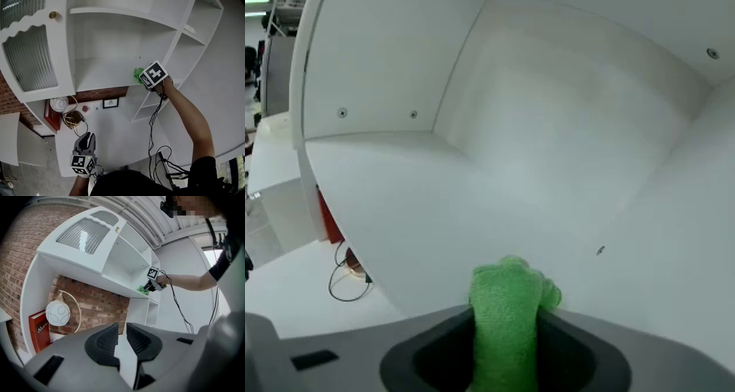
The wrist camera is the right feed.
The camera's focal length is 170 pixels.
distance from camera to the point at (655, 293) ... 6.9 cm
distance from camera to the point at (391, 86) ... 24.6 cm
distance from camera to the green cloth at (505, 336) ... 7.2 cm
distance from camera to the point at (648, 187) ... 17.6 cm
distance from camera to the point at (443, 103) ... 33.8 cm
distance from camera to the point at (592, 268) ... 17.7 cm
